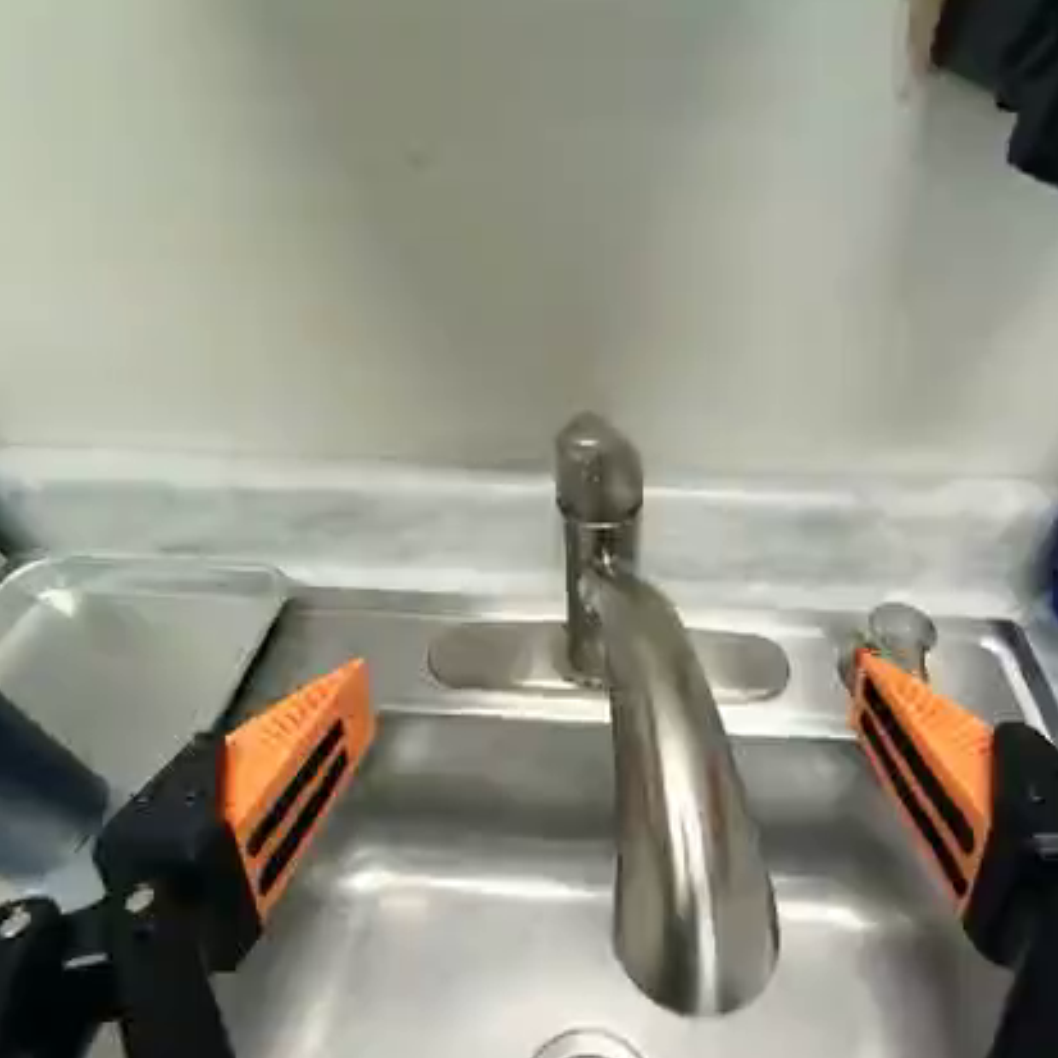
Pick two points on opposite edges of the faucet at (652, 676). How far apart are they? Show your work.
True size ≈ 23.4 cm
Edge pixels: (609, 423), (710, 1014)
Size in pixels = √((710 − 609)² + (1014 − 423)²) = 600 px
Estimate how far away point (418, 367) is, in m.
0.41
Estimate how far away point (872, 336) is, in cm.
37.2
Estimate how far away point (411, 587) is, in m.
0.50
